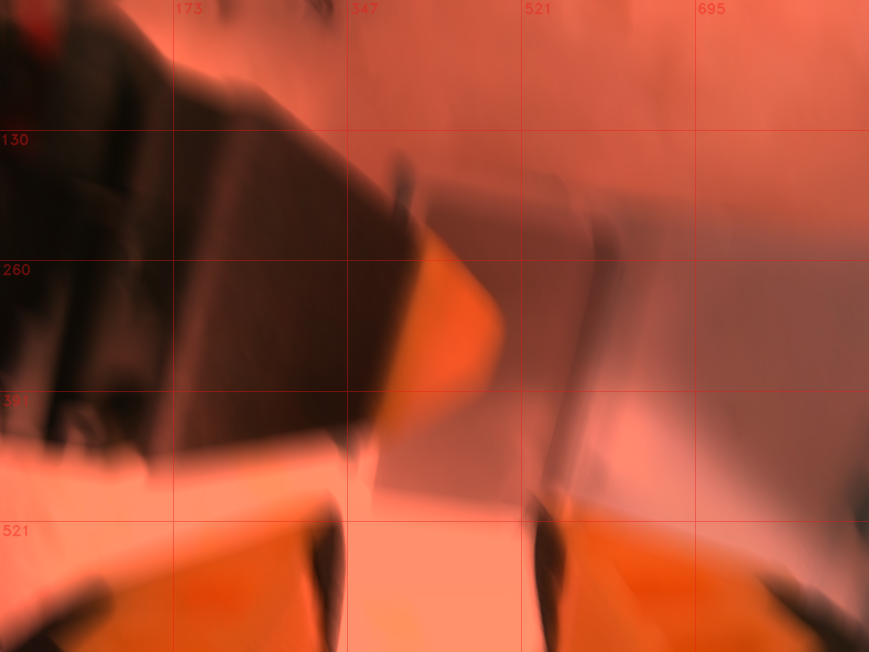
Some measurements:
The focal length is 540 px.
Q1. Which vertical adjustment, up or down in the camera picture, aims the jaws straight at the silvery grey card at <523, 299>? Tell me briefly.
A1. Up, in its own frame.

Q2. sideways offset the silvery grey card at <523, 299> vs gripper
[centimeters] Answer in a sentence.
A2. It's 2.6 centimetres right.

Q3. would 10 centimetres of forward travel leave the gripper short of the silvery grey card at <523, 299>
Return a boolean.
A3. False

